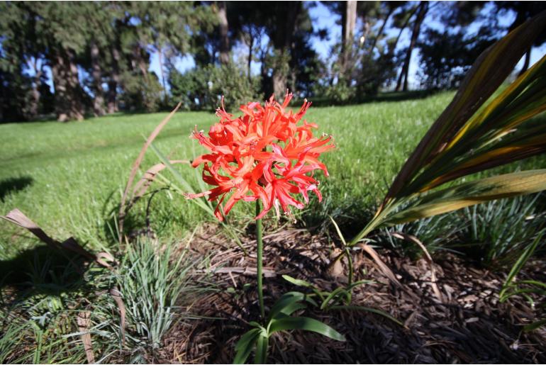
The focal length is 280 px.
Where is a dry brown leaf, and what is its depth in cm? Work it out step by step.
Position in the image: (138, 164)
Edges: (120, 242), (181, 101)
Apparent span = √((181 − 120)² + (242 − 101)²) = 154 px
True span ≈ 23.7 cm
Depth = focal length × true span ÷ apparent span = 280 × 23.7 ÷ 154 = 43.1 cm
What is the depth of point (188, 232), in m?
0.583
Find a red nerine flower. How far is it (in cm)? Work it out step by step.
Position in the image: (262, 156)
Edges: (193, 166), (331, 144)
Apparent span = √((331 − 193)² + (166 − 144)²) = 140 px
True span ≈ 15.4 cm
Depth = focal length × true span ÷ apparent span = 280 × 15.4 ÷ 140 = 30.8 cm
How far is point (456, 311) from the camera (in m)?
0.401
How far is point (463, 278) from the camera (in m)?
0.445
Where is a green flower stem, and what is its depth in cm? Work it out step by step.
Position in the image: (259, 259)
Edges: (257, 200), (263, 317)
Apparent span = √((263 − 257)² + (317 − 200)²) = 117 px
True span ≈ 13.7 cm
Depth = focal length × true span ÷ apparent span = 280 × 13.7 ÷ 117 = 32.8 cm
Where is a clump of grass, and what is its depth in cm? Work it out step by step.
Position in the image: (155, 290)
Edges: (147, 349), (161, 246)
Apparent span = √((161 − 147)² + (349 − 246)²) = 104 px
True span ≈ 15.3 cm
Depth = focal length × true span ÷ apparent span = 280 × 15.3 ÷ 104 = 41.2 cm
